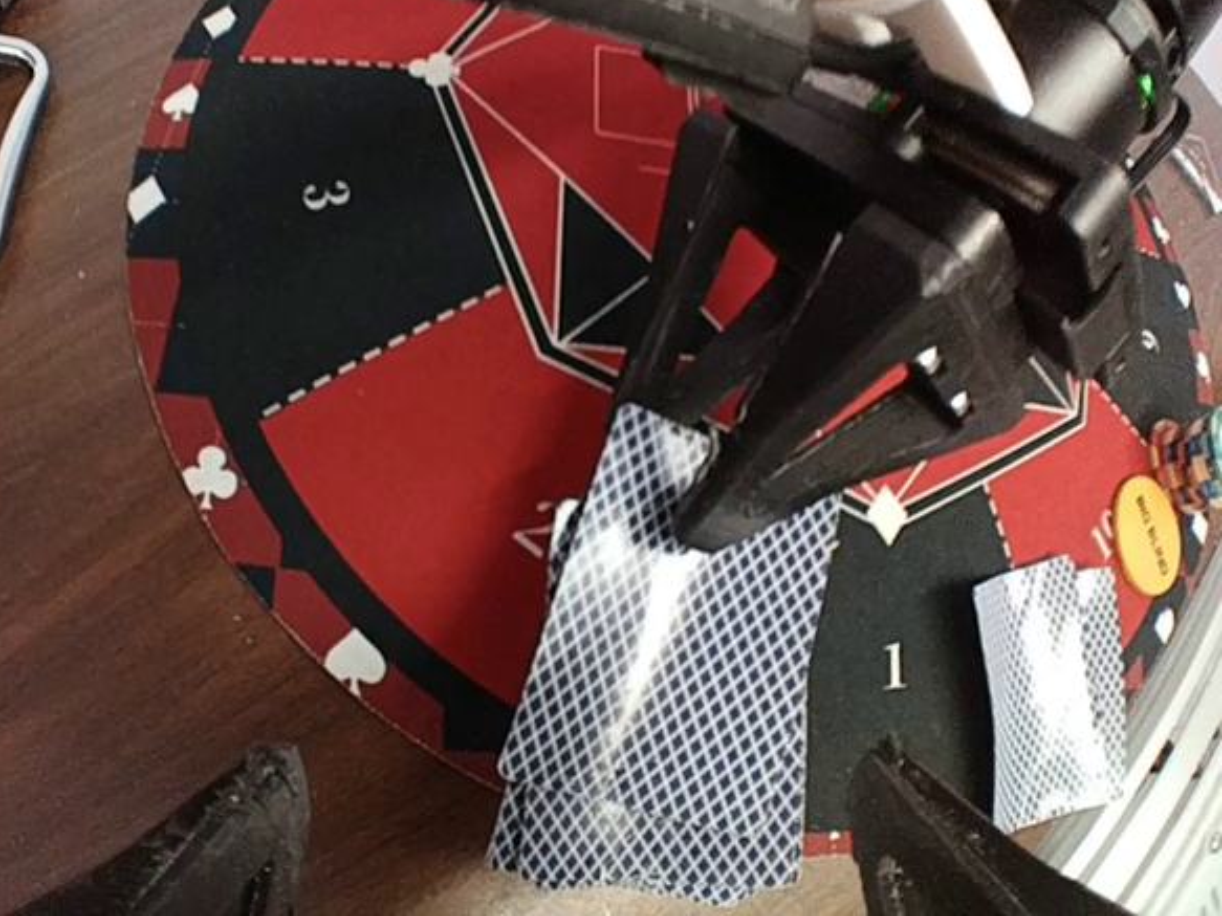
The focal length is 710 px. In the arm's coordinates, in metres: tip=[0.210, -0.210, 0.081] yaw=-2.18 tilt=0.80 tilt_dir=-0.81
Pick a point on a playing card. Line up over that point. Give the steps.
Playing card: pixel (1046, 613)
Going straight down, the gripper lands at: (534, 757)
Gap right in the image ≈ 0.174 m
Gap up in the image ≈ 0.026 m
Image right, in the arm's axes = (cos(yaw), sin(yaw)) = (cos(-2.18), sin(-2.18)) = (-0.572, -0.820)
Image up, in the arm's axes = (-sin(yaw), cos(yaw)) = (0.820, -0.572)
Move = gap right × image right + gap up × image up = 0.174 × (-0.572, -0.820) + 0.026 × (0.820, -0.572) = (-0.078, -0.158) m
Target = tip + move = (0.210, -0.210) + (-0.078, -0.158) = (0.132, -0.368) m
Length of the move = √((-0.078)² + (-0.158)²) = 0.176 m
Already lined up (within 0.02 m)? 0.176 ≥ 0.02, so no
